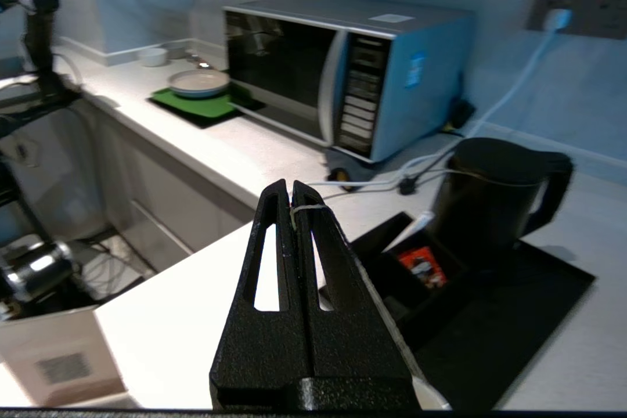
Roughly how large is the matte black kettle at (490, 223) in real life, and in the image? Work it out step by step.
Physical size ≈ 17.6 cm
Opposite edges: (476, 266), (517, 145)
Size in the image = √((517 − 476)² + (266 − 145)²) = 128 px
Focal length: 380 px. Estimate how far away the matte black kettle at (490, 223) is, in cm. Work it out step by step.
Depth = focal length × physical size ÷ size in the image = 380 × 17.6 ÷ 128 = 52.3 cm
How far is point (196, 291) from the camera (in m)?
0.56
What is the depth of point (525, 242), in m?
0.61
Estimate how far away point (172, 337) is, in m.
0.50
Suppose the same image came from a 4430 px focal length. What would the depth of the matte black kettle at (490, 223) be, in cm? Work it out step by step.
Depth = focal length × physical size ÷ size in the image = 4430 × 17.6 ÷ 128 = 609.1 cm
